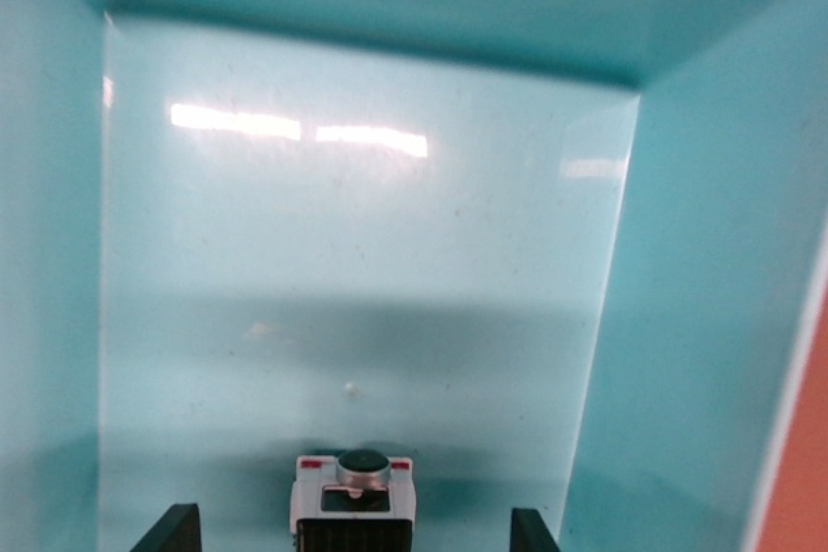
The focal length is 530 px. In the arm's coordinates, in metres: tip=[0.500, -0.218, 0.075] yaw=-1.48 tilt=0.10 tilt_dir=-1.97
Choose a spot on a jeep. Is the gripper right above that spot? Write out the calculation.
Jeep: at (352, 544)
Where the gripper would land: (356, 465)
Offset right in the picture ≈ -0.002 m
Offset up in the picture ≈ -0.022 m
Picture right, in the arm's axes = (cos(yaw), sin(yaw)) = (cos(-1.48), sin(-1.48)) = (0.091, -0.996)
Picture up, in the arm's axes = (-sin(yaw), cos(yaw)) = (0.996, 0.091)
Move = offset right × picture right + offset up × picture up = -0.002 × (0.091, -0.996) + (-0.022) × (0.996, 0.091) = (-0.022, 0.000) m
Target = tip + move = (0.500, -0.218) + (-0.022, 0.000) = (0.478, -0.218) m
Length of the move = √((-0.022)² + 0.000²) = 0.022 m
Lined up (within 0.02 m)? 0.022 ≥ 0.02, so no
